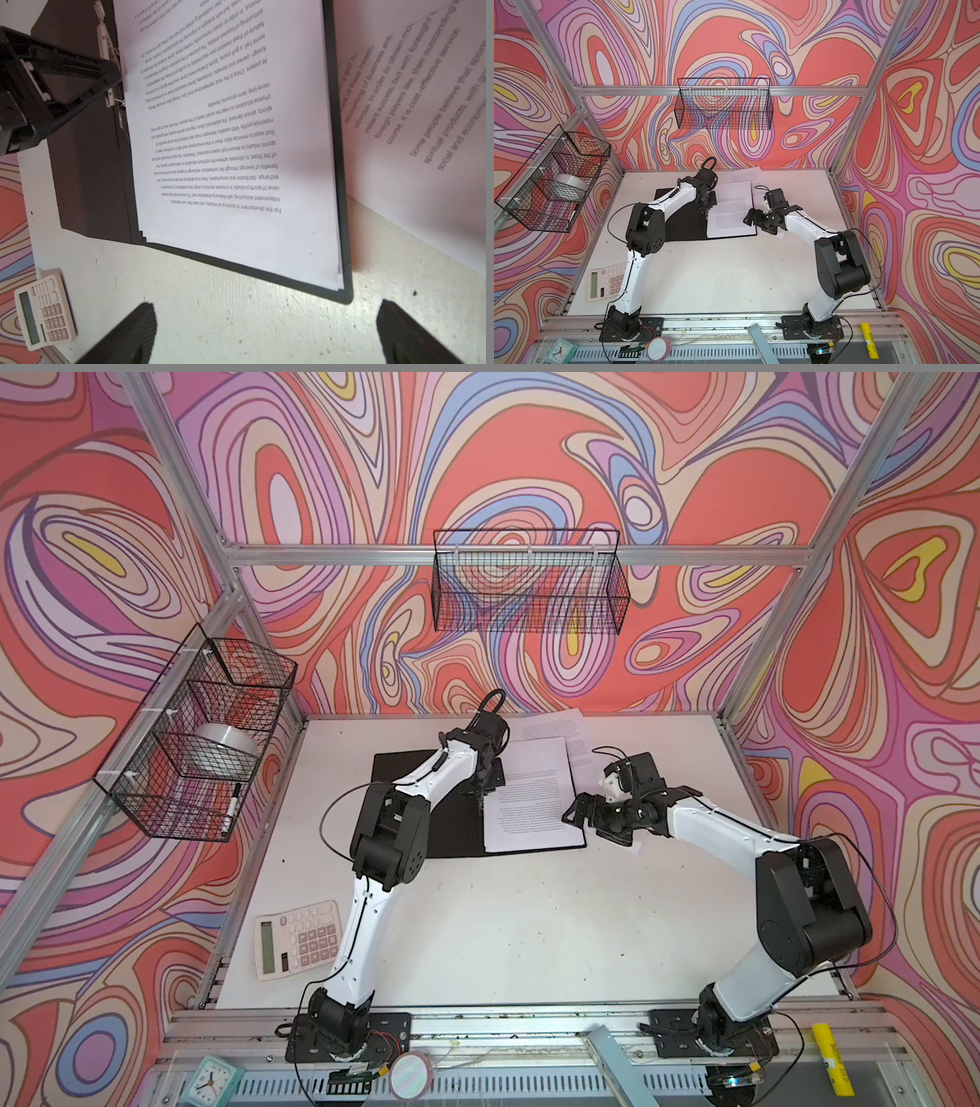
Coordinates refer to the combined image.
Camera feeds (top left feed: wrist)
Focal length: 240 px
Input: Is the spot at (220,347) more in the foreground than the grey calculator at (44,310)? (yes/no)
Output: Yes
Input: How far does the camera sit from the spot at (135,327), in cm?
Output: 8.5 centimeters
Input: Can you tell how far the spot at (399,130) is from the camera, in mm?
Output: 118 millimeters
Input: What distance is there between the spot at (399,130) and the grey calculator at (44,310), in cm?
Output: 64.2 centimeters
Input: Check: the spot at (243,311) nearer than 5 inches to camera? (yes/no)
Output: No
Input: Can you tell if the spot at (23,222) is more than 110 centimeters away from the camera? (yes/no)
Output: No
